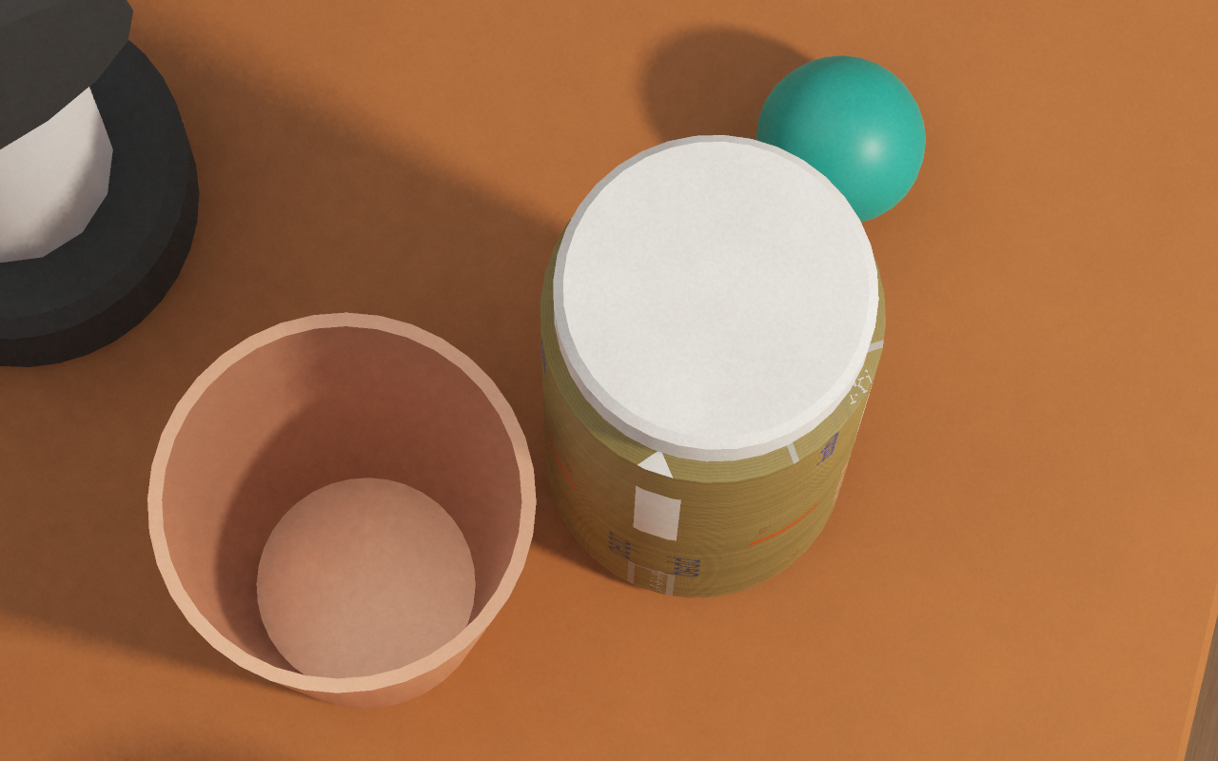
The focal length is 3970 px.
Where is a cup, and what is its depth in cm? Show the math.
Location: (343, 507)
Opposite edges: (170, 417), (513, 588)
Apparent size = sqrt((513 - 170)^2 + (588 - 417)^2) = 383 px
True size: about 8.1 cm
Depth = focal length * true size / apparent size = 3970 * 8.1 / 383 = 84.0 cm
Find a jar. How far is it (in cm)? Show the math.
Location: (706, 362)
Opposite edges: (543, 371), (878, 360)
Apparent size = sqrt((878 - 543)^2 + (371 - 360)^2) = 335 px
True size: about 6.8 cm
Depth = focal length * true size / apparent size = 3970 * 6.8 / 335 = 80.6 cm
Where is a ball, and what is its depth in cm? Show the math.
Location: (849, 128)
Opposite edges: (785, 76), (916, 178)
Apparent size = sqrt((916 - 785)^2 + (178 - 76)^2) = 166 px
True size: about 3.8 cm
Depth = focal length * true size / apparent size = 3970 * 3.8 / 166 = 90.9 cm
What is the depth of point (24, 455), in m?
0.933
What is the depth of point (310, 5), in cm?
95.9
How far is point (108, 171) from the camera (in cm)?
90.9
